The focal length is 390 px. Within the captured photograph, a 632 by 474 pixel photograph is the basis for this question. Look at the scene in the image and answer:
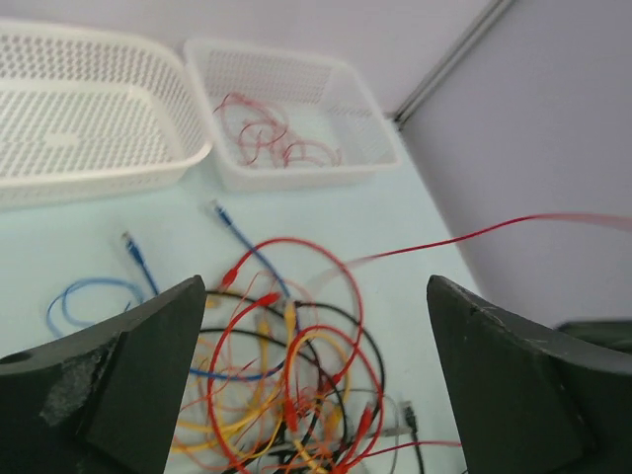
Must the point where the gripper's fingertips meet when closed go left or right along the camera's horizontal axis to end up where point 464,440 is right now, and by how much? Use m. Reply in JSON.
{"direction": "right", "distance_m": 0.045}

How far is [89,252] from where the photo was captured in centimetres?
47.2

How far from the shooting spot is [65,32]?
50.9 centimetres

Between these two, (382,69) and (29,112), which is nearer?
(29,112)

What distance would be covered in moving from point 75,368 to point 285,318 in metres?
0.457

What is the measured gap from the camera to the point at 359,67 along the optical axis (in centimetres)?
79.9

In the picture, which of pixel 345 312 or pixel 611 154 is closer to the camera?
pixel 345 312

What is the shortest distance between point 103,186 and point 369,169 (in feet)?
1.292

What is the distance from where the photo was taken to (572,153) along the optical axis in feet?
2.289

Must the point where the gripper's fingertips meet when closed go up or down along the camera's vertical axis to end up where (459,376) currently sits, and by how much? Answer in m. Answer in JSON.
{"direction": "down", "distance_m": 0.024}

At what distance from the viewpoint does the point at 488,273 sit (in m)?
0.855

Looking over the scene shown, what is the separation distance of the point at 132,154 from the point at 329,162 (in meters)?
0.350

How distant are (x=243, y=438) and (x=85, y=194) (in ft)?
1.173

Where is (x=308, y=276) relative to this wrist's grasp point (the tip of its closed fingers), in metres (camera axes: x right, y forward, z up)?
(-0.015, 0.459, -0.041)

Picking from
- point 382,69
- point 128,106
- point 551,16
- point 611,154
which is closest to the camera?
point 128,106

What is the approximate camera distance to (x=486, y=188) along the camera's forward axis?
2.757ft

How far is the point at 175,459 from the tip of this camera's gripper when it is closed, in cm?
37.7

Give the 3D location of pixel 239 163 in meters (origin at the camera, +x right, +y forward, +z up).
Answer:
(-0.133, 0.644, 0.128)

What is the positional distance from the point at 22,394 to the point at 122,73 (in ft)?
2.132

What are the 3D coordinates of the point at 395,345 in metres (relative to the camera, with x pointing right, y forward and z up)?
(0.124, 0.628, -0.171)

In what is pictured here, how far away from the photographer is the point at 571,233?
0.714 m

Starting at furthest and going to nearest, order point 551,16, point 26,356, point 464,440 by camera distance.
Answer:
point 551,16
point 464,440
point 26,356

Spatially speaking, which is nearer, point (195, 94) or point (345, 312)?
point (195, 94)

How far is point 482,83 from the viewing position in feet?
2.688

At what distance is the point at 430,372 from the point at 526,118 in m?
0.526

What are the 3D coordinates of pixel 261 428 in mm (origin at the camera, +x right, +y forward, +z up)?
(-71, 469, -230)

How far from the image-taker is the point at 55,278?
441 millimetres
